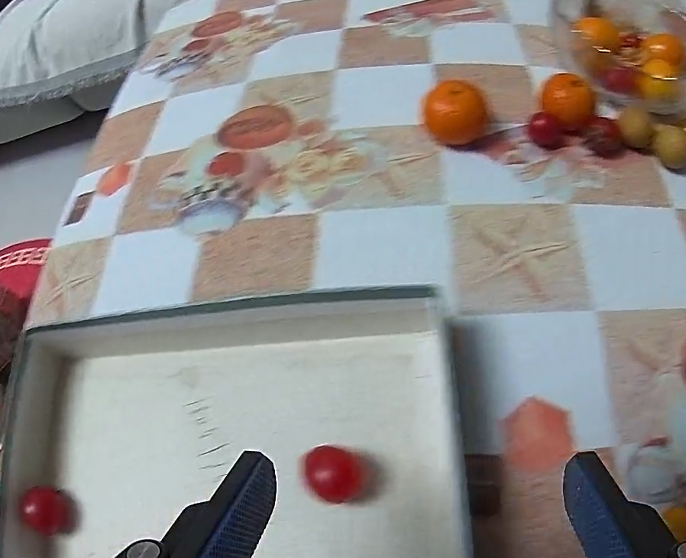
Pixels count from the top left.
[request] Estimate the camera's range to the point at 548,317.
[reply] 19.8cm
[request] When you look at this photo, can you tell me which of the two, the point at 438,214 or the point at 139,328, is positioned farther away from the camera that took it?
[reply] the point at 438,214
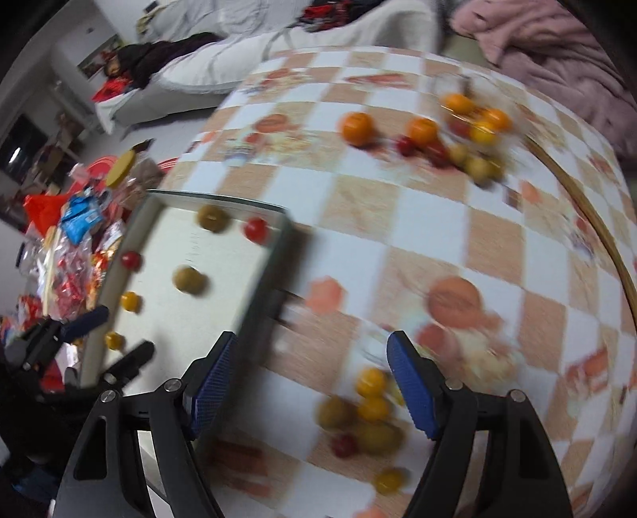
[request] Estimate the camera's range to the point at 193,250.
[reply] 23.2cm
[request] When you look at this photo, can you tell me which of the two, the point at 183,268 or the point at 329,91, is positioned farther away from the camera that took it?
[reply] the point at 329,91
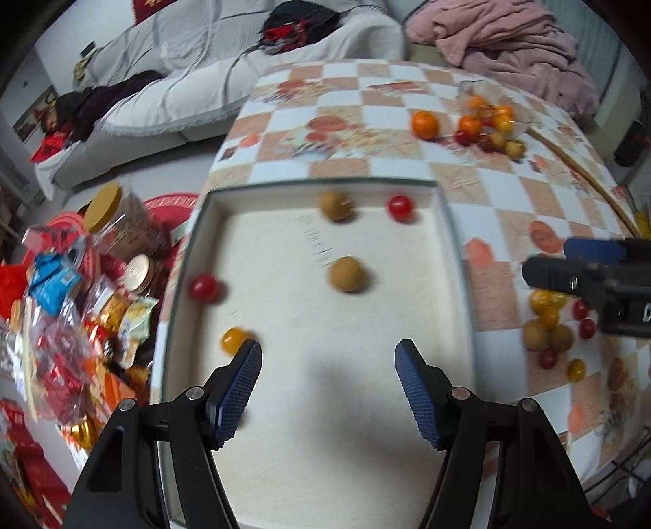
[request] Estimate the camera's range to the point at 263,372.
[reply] 16.7cm
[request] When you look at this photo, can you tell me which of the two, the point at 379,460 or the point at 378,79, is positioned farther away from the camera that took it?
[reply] the point at 378,79
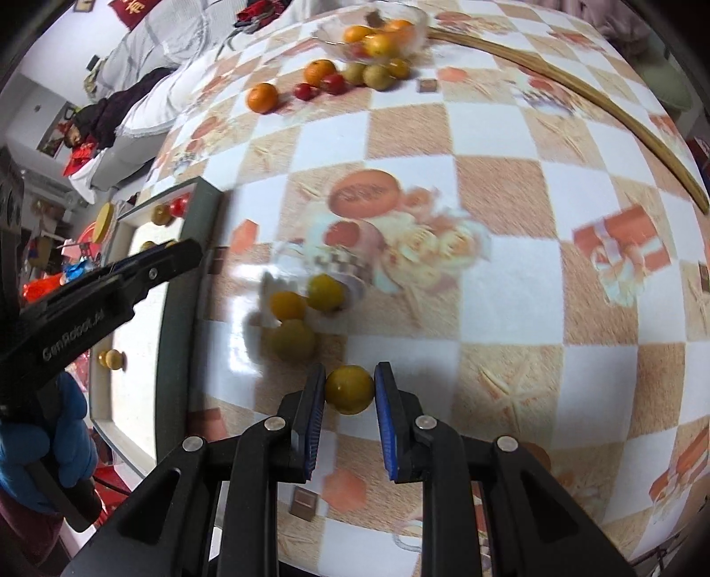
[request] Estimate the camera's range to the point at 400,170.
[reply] 17.3cm
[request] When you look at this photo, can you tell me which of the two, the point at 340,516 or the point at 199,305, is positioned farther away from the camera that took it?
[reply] the point at 199,305
